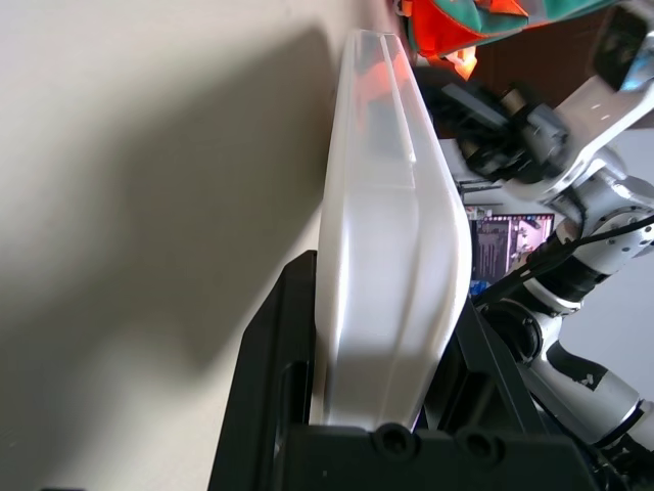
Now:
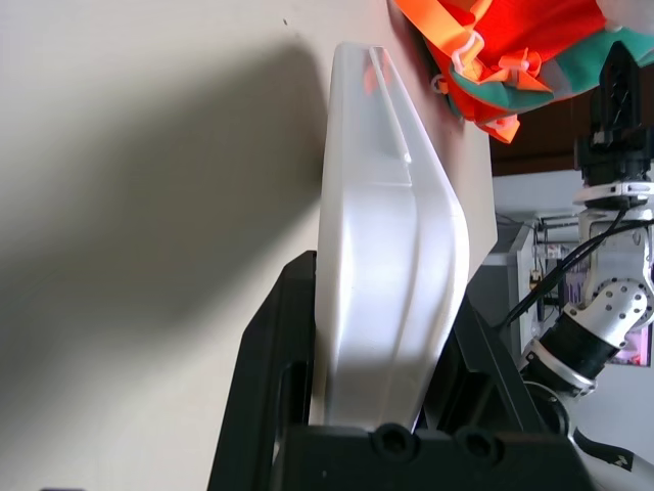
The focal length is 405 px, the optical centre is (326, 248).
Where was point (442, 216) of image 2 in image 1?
moved
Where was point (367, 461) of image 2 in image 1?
on the gripper
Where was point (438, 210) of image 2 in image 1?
moved
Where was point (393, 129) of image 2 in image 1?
moved
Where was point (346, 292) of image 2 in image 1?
moved
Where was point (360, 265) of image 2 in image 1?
moved
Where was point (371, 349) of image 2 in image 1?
moved
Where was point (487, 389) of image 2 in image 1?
on the gripper
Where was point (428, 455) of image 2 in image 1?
on the gripper
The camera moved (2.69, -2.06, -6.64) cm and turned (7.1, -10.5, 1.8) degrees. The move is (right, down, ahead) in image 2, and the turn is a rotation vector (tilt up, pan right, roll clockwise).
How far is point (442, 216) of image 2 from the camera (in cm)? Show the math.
In image 1: it moved, so can't triangulate
Depth ≈ 7.8 cm
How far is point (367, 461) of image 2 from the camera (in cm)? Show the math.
In image 1: it moves with the camera, so can't triangulate
Depth ≈ 5.8 cm
